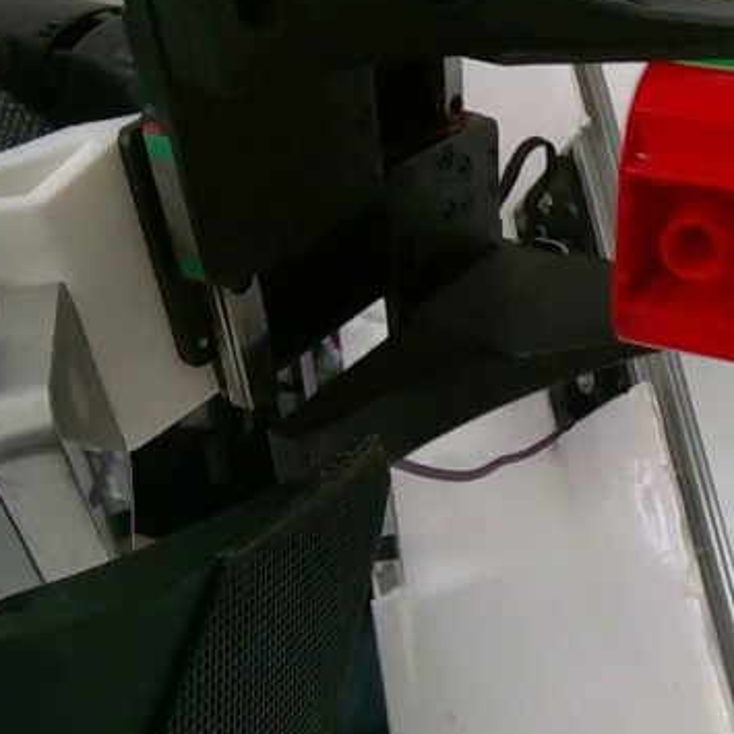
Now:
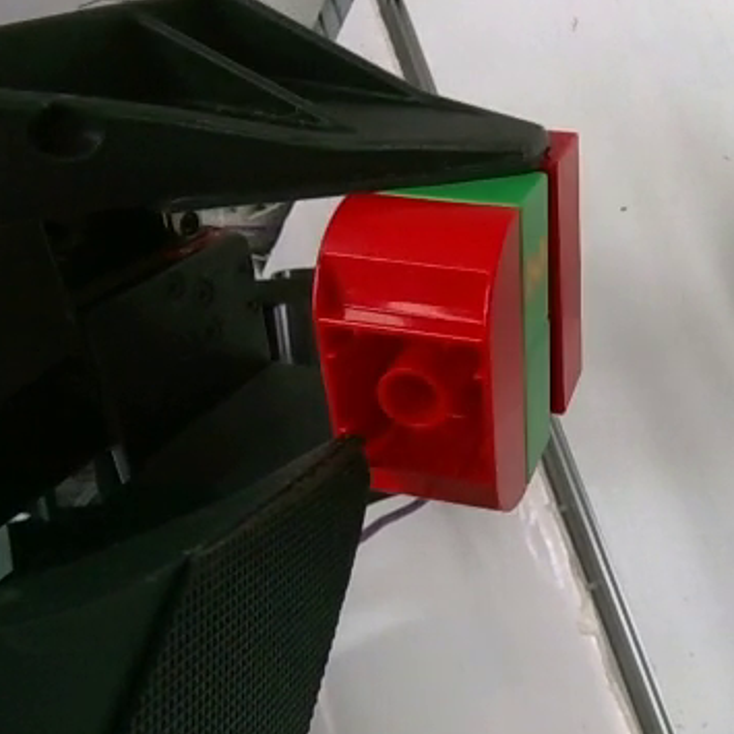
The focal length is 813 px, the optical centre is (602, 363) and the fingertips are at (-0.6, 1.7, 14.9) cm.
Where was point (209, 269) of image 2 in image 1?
[469, 148]
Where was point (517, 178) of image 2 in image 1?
out of view
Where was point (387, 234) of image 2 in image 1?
[689, 95]
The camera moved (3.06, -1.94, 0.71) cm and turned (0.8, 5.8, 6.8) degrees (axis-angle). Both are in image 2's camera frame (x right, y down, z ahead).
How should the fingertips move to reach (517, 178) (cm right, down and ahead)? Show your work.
In image 1: out of view, so can't triangulate
Estimated depth ≈ 15.2 cm
Right of the camera = (x - centre x) · depth / focal length = (517 - 602) · 15.2 / 813 = -1.6 cm
Down from the camera = (y - centre y) · depth / focal length = (178 - 363) · 15.2 / 813 = -3.5 cm
Offset = (right, down, depth) - fingertips = (-1.6, -3.5, 15.2) - (-0.6, 1.7, 14.9) = (-1.0, -5.2, 0.3) cm
Would the fingertips close on that exact spot? no
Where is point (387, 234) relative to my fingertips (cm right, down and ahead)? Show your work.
In image 1: (689, 95)
Lens distortion: small
Without the rotation = (689, 95) rotated by (-0.8, -5.8, -6.8) degrees = (575, 105)
Disparity in x = 575 - 387 = 188 px
Pixels from centre = 575 - 602 = -27 px
Depth = (focal length · move right - pixels from centre · move ahead) / disparity = (813 · 3.06 - (-27) · 0.71) / 188 = (2487.78 - (-19.17)) / 188 = 2506.95 / 188 = 13.3 cm
Right of the camera = (x - centre x) · depth / focal length = (387 - 602) · 13.3 / 813 = -3.5 cm
Down from the camera = (y - centre y) · depth / focal length = (234 - 363) · 13.3 / 813 = -2.1 cm
Offset = (right, down, depth) - fingertips = (-3.5, -2.1, 13.3) - (-0.6, 1.7, 14.9) = (-2.9, -3.8, -1.6) cm
Would the fingertips close on that exact spot? no
